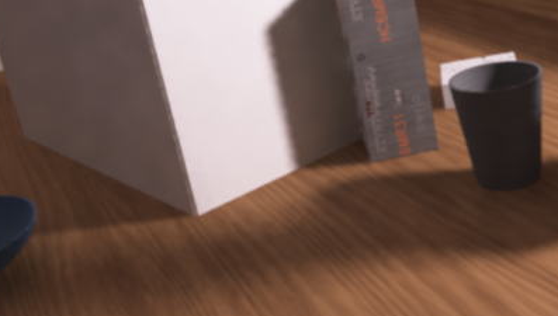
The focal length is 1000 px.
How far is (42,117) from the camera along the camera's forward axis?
1269mm

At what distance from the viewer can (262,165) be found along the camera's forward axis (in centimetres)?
102.9

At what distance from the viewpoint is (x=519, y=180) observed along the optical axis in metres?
0.903

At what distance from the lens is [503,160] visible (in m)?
0.894

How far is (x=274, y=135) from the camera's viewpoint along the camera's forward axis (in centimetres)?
103.1

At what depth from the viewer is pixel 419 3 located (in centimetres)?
157.9

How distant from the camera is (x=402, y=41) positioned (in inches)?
38.78

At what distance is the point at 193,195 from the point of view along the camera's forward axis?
98.8cm
